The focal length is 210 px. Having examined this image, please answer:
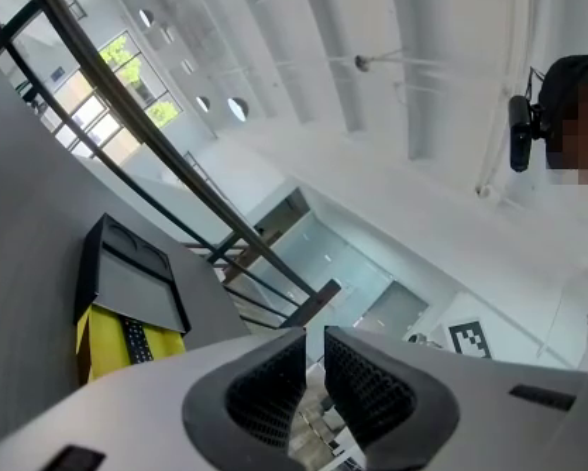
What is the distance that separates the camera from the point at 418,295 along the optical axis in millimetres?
3623

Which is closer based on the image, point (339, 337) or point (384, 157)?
point (339, 337)

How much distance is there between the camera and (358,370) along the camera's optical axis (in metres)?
0.080

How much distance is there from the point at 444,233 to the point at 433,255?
0.341m

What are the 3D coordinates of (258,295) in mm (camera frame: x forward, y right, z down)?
(4510, -760, 1282)

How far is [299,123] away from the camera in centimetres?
424.6

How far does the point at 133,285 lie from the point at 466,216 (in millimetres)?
3059

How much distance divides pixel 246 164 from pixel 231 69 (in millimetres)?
2349

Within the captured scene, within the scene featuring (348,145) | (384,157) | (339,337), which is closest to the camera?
(339,337)

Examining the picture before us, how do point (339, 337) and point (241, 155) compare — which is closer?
point (339, 337)

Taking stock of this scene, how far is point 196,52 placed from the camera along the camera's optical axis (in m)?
4.130

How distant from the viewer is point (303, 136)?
4213 mm

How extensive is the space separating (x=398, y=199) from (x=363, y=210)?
1.714ft

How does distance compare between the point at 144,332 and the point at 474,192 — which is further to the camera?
the point at 474,192

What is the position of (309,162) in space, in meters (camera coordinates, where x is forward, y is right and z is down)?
(3.721, 0.268, -1.318)

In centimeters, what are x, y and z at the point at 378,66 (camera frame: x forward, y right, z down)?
(212.8, 104.3, -216.1)

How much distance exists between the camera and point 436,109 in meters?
1.984

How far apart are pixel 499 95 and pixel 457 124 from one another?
74.0cm

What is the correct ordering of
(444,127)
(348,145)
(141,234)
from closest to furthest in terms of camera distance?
(141,234) < (444,127) < (348,145)

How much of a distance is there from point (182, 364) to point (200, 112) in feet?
23.323

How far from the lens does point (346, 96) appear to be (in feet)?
9.701

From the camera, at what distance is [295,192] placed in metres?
4.621

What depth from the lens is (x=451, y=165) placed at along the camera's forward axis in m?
2.351
